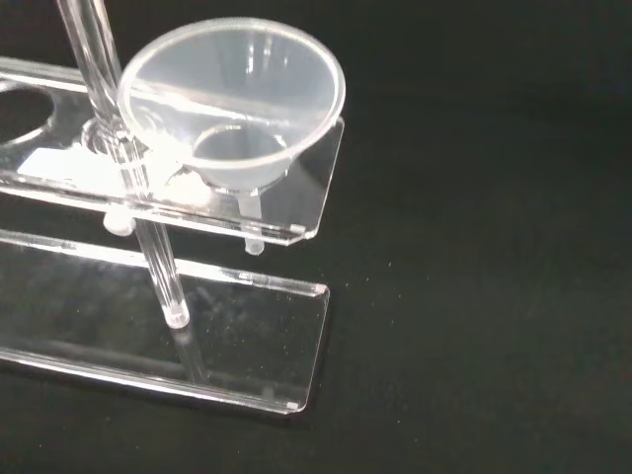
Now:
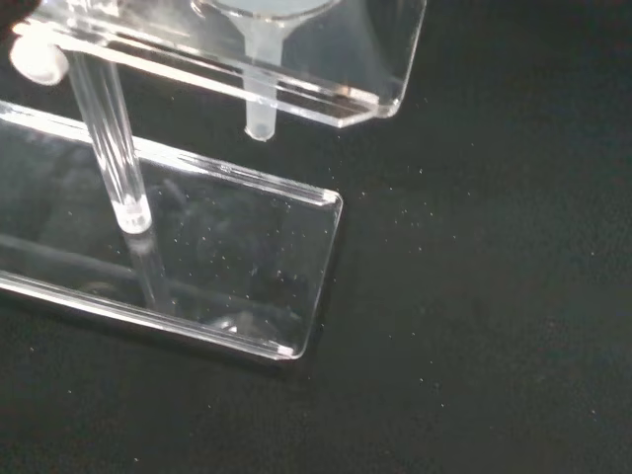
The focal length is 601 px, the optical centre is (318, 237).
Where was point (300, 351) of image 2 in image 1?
[303, 405]
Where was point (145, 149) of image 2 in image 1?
[183, 267]
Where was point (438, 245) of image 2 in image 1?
[406, 318]
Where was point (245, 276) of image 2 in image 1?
[259, 353]
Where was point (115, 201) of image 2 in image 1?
[164, 306]
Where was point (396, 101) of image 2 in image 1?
[315, 229]
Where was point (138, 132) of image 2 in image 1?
[177, 255]
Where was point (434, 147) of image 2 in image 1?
[399, 244]
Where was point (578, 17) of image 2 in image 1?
[508, 134]
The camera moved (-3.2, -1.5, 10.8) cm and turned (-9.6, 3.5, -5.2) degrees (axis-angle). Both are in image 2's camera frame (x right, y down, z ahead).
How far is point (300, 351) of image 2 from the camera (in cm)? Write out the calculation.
Match in image 1: (303, 405)
Lens distortion: small
With the camera's turn undone = (303, 405) rotated by (9.6, -3.5, 5.2) degrees = (257, 297)
Parallax in y = 297 − 351 = -54 px
Pixels from centre = 297 − 237 = 60 px
Depth = (focal length × move down − pixels from centre × move ahead) ÷ parallax = (601 × (-1.5) − 60 × 10.8) ÷ (-54) = (-901.5 − 648) ÷ (-54) = -1549.5 ÷ (-54) = 28.7 cm
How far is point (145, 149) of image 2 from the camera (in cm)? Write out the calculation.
Match in image 1: (183, 267)
Lens distortion: small
With the camera's turn undone = (183, 267) rotated by (9.6, -3.5, 5.2) degrees = (145, 151)
Parallax in y = 151 − 149 = 2 px, too small to triangulate
Estimated depth ≈ 32.7 cm
